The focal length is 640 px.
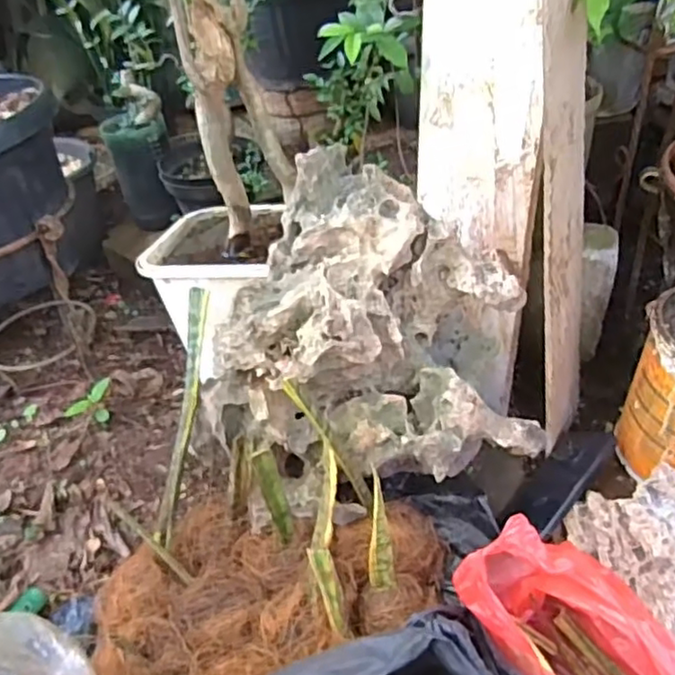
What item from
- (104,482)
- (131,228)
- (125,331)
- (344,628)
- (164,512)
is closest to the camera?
(344,628)

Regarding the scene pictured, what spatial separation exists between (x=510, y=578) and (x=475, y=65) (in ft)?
1.747

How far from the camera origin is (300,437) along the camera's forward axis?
2.152 ft

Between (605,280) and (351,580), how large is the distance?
497mm

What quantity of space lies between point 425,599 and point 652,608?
207mm

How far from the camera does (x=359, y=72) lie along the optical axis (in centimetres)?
102.2

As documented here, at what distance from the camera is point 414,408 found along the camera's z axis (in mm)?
668

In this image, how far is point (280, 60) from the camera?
136.7 cm

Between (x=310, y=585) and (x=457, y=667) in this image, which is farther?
(x=310, y=585)

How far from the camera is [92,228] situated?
1.207 meters

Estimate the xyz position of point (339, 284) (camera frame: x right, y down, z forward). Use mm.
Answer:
(3, -52, 628)

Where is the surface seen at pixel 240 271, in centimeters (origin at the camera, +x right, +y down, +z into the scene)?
(-12.0, -8.1, 80.8)

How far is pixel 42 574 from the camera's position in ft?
2.528

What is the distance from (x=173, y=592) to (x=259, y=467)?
0.155m

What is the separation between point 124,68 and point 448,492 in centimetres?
87.4

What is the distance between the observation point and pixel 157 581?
65.3 cm

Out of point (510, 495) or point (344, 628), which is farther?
point (510, 495)

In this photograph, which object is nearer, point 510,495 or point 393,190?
point 393,190

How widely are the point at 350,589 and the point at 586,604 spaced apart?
0.218 m

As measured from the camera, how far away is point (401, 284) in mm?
664

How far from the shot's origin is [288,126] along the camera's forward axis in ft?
4.867

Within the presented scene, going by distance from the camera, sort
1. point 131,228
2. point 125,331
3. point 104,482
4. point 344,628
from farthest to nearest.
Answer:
point 131,228
point 125,331
point 104,482
point 344,628

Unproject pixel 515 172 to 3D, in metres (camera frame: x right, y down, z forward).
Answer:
(0.192, -0.178, 0.680)
